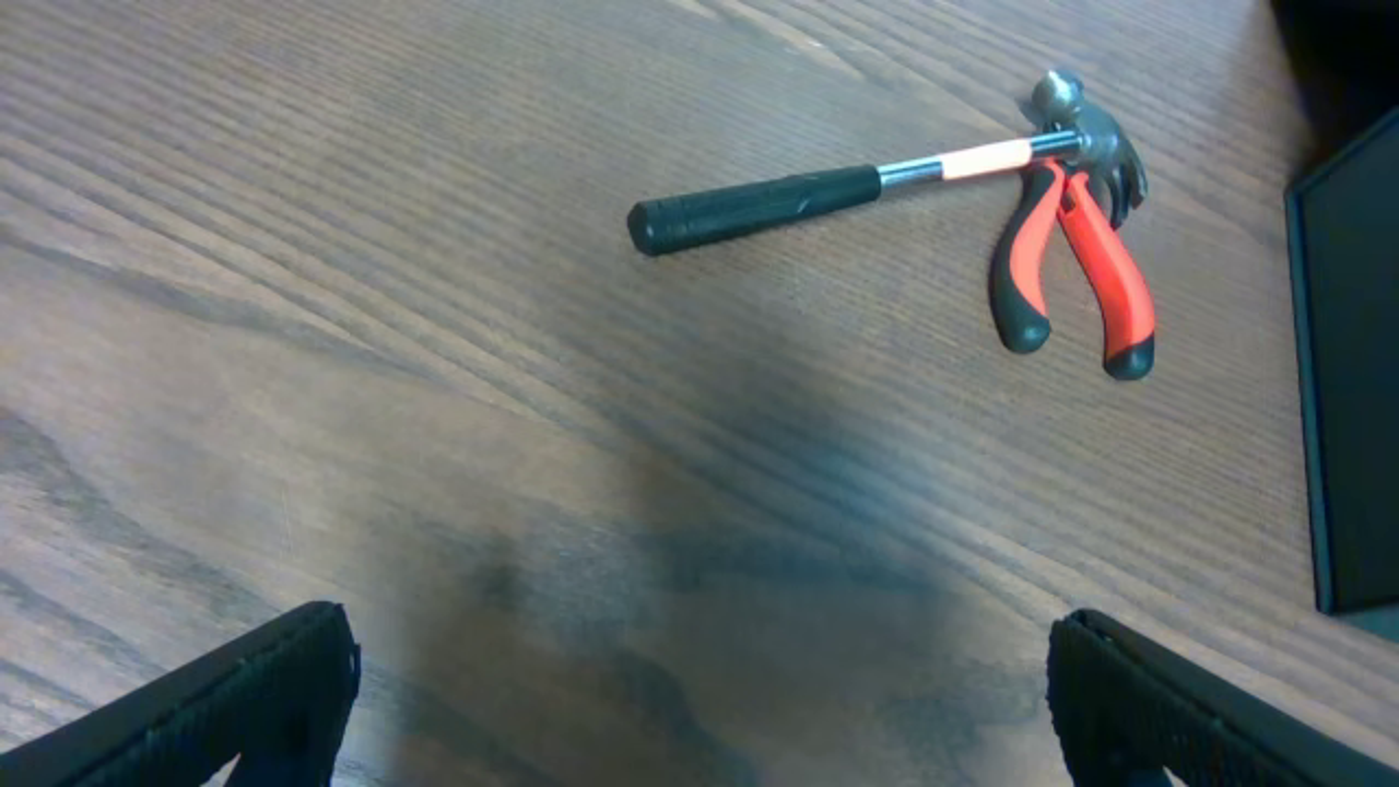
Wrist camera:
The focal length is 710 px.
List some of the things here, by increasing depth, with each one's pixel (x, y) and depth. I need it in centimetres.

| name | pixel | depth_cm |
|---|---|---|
| hammer with black handle | [674, 224] | 21.2 |
| black box | [1343, 217] | 23.9 |
| red and black pliers | [1052, 189] | 24.5 |

